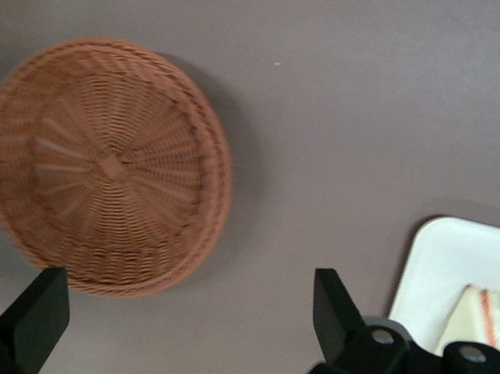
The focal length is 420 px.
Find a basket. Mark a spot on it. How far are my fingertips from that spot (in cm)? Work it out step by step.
Where the fingertips would meet: at (194, 274), depth ≈ 16.3 cm
Basket: at (106, 158), depth ≈ 49.4 cm
Ahead = object depth - fingertip depth = 49.4 - 16.3 = 33.1 cm
Right of the fingertips ≈ -12.8 cm
Down from the fingertips ≈ -3.0 cm
Straight-line distance = √(ahead² + right² + down²) = √(33.1² + (-12.8)² + (-3.0)²) = 35.6 cm
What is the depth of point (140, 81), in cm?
47.4
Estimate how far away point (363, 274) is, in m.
0.480
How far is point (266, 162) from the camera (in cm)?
47.7
